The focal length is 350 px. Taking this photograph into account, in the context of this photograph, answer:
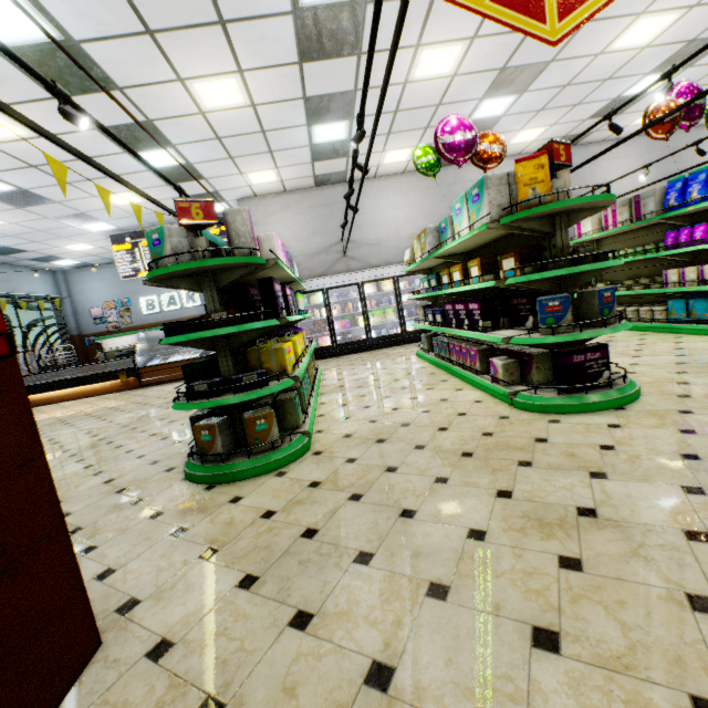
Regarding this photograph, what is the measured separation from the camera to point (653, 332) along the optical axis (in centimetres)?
620

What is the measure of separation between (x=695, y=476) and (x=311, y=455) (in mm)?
2778

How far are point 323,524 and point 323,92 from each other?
6.75 m

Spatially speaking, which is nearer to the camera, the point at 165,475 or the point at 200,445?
the point at 200,445

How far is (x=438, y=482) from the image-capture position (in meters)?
2.52

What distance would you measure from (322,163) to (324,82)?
3.15 metres

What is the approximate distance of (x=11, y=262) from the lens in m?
12.8

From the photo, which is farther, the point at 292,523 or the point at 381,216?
the point at 381,216

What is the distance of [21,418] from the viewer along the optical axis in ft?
4.72

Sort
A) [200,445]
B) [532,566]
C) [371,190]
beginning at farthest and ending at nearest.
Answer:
1. [371,190]
2. [200,445]
3. [532,566]

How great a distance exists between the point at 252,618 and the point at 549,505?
1700mm

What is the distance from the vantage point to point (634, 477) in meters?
2.19

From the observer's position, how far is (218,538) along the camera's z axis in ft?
7.59

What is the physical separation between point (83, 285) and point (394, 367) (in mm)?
15496

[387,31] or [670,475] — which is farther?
[387,31]

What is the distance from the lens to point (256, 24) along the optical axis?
4457mm

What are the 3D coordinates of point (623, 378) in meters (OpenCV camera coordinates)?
(2.61, 0.24, 3.43)

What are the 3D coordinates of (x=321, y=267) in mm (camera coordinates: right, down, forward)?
(-997, -2652, 10812)

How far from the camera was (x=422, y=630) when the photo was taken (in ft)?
4.70

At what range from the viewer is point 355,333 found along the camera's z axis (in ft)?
35.7

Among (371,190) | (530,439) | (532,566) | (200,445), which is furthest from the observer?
(371,190)

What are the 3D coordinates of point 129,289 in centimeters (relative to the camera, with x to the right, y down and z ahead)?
(-988, -285, 1561)

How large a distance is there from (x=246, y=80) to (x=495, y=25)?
378 centimetres
